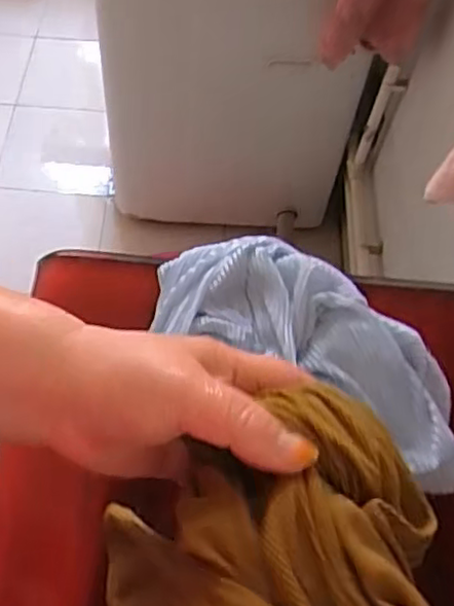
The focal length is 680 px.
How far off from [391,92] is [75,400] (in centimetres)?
102.5

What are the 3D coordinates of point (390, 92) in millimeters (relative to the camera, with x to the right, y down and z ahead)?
(283, -368, 1176)

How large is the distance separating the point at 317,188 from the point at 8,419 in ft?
4.12

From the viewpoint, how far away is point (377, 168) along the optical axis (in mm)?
1326

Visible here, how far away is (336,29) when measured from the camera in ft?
3.18

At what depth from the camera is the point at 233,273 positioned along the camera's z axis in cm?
61.8

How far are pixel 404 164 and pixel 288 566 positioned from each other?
1126mm

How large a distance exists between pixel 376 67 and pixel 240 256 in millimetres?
700

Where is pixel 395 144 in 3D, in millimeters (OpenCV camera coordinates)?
(312, -296, 1268)

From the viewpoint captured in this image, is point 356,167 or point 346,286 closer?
point 346,286

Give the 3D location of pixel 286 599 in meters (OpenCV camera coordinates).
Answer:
(0.020, 0.107, 0.266)

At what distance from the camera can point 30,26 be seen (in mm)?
1977

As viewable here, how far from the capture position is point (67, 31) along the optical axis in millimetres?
1939

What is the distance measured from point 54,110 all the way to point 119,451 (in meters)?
1.65

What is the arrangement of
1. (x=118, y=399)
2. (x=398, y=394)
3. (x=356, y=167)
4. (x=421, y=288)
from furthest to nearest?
(x=356, y=167) > (x=421, y=288) > (x=398, y=394) > (x=118, y=399)

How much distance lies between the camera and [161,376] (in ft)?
0.97

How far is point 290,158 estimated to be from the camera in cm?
148.4

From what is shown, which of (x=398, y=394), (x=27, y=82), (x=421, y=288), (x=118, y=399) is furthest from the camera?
(x=27, y=82)

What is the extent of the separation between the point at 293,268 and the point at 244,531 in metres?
0.37

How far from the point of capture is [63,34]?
1943 mm

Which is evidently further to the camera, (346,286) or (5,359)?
(346,286)

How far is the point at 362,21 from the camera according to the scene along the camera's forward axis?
942 millimetres
